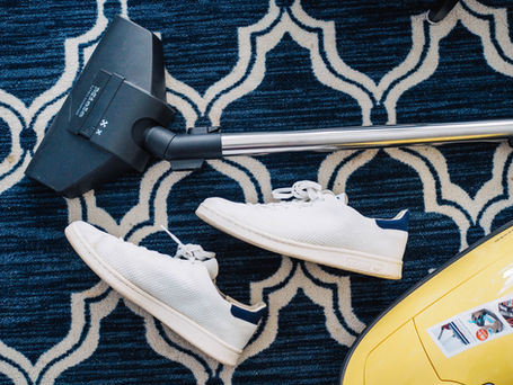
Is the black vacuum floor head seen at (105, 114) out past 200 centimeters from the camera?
No.

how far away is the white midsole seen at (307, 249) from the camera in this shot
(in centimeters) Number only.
96.1

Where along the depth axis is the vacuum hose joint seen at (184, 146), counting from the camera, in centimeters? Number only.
95.2

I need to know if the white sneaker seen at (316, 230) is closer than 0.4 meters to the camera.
No.

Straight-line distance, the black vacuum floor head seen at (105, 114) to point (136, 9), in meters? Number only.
0.177

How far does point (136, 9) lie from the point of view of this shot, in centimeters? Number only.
103.8

